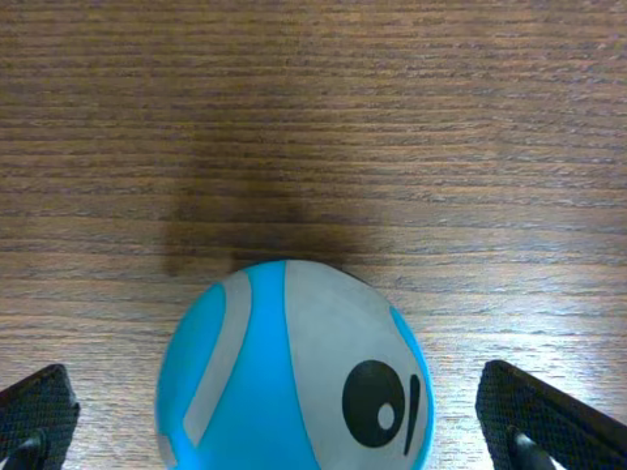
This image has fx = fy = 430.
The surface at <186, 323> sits 0.08 m from the camera.
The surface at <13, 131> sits 0.11 m from the camera.
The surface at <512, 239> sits 0.13 m from the camera.
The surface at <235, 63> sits 0.11 m from the camera.
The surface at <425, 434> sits 0.08 m from the camera.
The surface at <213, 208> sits 0.12 m from the camera.
